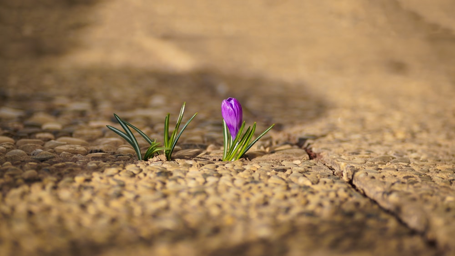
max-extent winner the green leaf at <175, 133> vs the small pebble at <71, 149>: green leaf
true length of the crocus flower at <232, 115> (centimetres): 3.4
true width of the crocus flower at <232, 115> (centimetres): 1.6
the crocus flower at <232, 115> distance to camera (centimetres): 39.1
